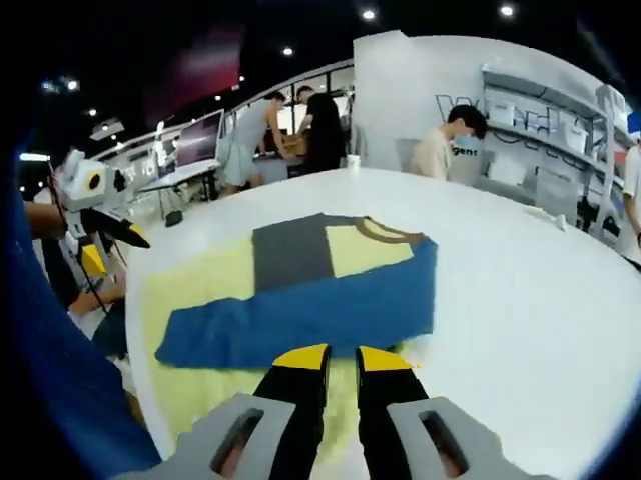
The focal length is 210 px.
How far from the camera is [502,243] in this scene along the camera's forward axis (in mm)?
277

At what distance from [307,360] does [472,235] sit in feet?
1.199

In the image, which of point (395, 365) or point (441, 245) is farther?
point (441, 245)

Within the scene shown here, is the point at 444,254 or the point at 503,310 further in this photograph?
the point at 444,254

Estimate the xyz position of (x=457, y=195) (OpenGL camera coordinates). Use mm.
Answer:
(381, 165, -551)

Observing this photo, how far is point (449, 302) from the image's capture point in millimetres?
212

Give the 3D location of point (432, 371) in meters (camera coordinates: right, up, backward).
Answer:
(0.087, -0.106, -0.147)

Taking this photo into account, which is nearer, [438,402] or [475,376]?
[438,402]

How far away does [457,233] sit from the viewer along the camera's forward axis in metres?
0.346

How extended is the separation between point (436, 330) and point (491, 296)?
0.291 ft

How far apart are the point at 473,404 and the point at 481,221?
38.3 centimetres

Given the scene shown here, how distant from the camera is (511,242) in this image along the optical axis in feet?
0.892

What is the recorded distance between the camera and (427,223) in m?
0.417

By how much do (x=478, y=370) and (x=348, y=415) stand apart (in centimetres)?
11.7

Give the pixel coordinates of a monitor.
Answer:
(197, 137)

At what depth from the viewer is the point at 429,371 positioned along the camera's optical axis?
0.148 meters

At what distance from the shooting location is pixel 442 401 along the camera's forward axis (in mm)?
51

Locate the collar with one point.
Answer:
(389, 232)

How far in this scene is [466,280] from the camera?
234mm
